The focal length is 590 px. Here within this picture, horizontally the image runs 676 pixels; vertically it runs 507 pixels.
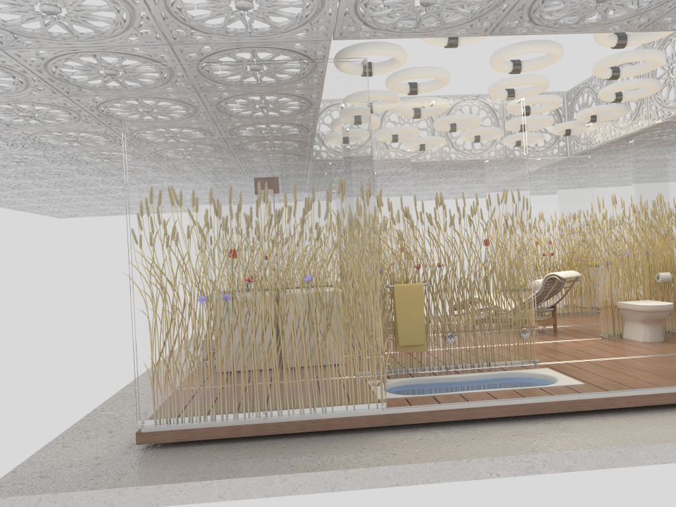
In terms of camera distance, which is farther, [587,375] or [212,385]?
[587,375]

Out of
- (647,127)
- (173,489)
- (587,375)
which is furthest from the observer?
(647,127)

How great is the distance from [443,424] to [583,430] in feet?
3.23

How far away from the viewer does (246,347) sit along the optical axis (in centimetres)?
424

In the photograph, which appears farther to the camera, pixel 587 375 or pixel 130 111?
pixel 587 375

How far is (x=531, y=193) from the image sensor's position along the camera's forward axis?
376 inches

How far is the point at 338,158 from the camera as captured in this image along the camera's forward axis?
430 cm

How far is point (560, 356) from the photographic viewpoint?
6030 millimetres

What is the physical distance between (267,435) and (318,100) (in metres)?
2.52

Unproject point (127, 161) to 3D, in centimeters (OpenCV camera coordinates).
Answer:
(-151, -66, 419)

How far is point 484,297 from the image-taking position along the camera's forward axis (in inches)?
222

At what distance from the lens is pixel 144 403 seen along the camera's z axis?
4.18 meters

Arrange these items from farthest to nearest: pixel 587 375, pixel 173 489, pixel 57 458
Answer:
pixel 587 375 > pixel 57 458 > pixel 173 489

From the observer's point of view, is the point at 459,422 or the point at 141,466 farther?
the point at 459,422

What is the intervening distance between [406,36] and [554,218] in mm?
6044

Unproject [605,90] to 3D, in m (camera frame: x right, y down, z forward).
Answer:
(3.34, -2.03, 7.31)

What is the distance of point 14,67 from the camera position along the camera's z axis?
4692 mm

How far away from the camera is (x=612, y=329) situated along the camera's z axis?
7036 mm

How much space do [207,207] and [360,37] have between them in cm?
172

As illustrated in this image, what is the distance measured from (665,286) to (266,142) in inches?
214

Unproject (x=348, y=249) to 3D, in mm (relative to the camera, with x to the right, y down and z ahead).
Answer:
(75, -27, 4300)

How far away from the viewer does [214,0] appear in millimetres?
3682

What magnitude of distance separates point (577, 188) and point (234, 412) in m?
7.49
